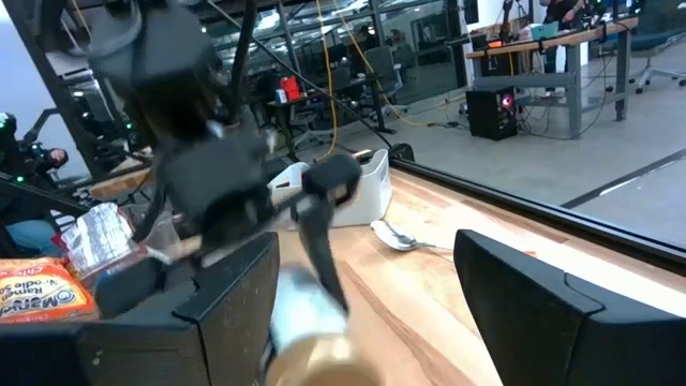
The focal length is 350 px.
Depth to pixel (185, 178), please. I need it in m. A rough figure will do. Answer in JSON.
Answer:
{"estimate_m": 0.2}
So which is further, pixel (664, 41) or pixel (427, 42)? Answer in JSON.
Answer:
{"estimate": "pixel (427, 42)"}
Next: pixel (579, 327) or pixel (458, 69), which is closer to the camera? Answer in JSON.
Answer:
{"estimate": "pixel (579, 327)"}
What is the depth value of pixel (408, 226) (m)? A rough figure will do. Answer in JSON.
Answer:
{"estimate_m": 0.5}
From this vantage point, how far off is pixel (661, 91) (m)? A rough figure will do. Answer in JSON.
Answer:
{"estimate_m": 3.7}
